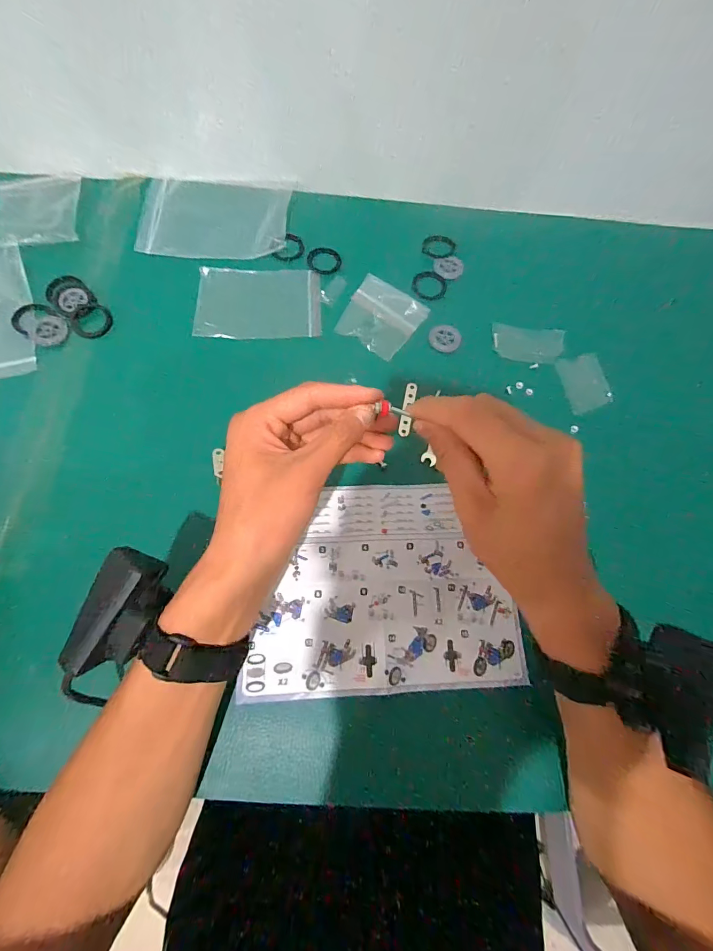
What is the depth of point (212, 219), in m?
0.438
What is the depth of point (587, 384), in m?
0.394
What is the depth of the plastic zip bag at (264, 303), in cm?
41.0
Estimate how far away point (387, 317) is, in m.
0.392
